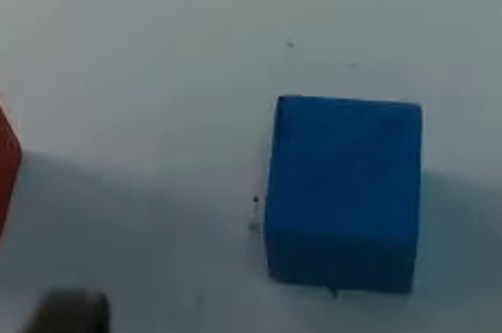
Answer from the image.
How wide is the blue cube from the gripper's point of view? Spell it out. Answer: Five centimetres
